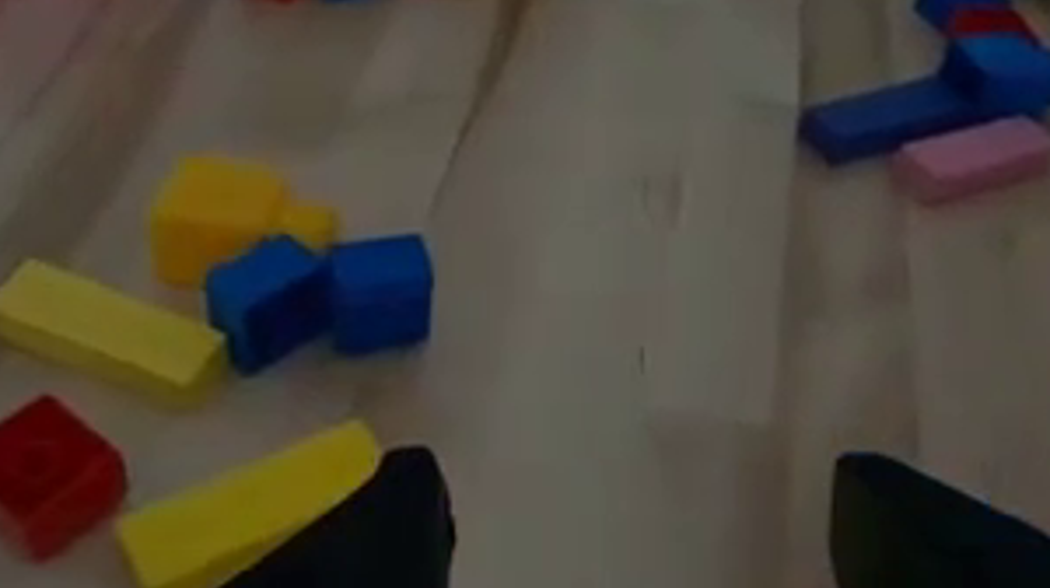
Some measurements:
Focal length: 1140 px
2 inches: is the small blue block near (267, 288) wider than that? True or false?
False

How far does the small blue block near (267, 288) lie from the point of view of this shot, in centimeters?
The depth is 34.6 centimeters.

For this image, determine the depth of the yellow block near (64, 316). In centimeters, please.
It's 35.1 centimeters away.

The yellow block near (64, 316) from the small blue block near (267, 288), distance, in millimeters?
Around 65 millimeters.

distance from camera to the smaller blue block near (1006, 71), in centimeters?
49.5 centimeters, roughly.

